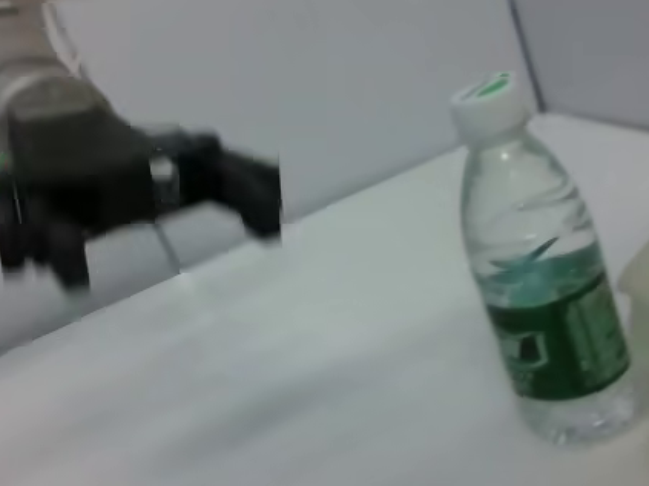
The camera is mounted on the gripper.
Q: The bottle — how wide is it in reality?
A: 0.057m.
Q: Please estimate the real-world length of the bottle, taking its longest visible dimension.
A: 0.177m.
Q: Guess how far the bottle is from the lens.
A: 0.409m.
